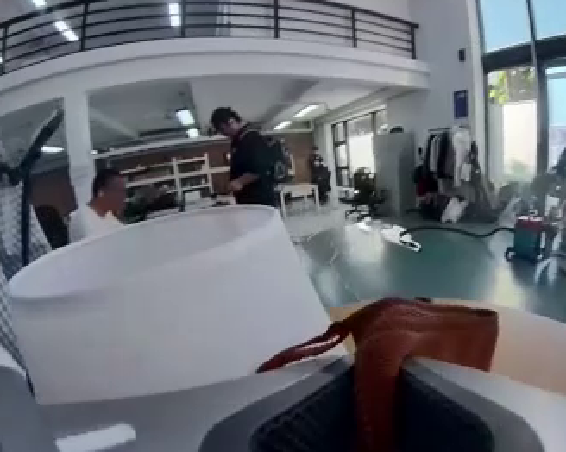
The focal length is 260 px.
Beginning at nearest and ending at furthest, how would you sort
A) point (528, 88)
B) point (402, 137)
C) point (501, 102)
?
point (528, 88), point (501, 102), point (402, 137)

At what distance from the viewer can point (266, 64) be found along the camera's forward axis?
10.849 ft

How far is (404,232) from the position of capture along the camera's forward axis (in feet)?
10.803

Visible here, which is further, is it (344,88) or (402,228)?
(344,88)

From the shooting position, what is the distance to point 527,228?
5.574 ft

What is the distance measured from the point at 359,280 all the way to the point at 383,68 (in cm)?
341.5

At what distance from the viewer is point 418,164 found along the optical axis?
4.278 m

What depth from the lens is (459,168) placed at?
308.3cm

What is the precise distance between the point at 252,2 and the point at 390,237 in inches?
152.10

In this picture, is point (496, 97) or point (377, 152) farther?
point (377, 152)

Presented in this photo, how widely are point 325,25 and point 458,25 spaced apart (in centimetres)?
209.6

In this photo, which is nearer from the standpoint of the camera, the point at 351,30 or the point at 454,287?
the point at 454,287

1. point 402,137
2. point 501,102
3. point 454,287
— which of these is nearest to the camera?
point 454,287

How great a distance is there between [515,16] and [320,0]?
293.8 centimetres

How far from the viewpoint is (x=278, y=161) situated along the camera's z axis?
7.885ft

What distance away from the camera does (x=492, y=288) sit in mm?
1589

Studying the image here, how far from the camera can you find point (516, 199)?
269.5 cm

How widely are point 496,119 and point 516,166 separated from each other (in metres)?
0.823

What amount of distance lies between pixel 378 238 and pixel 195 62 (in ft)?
10.814

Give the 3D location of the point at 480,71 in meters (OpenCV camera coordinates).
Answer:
(2.782, -2.468, 2.825)

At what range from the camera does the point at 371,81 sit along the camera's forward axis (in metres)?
3.662

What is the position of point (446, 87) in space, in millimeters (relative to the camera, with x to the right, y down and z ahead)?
(2484, -2365, 3373)

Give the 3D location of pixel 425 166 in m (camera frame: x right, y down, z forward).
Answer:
(2.291, -1.031, 3.797)
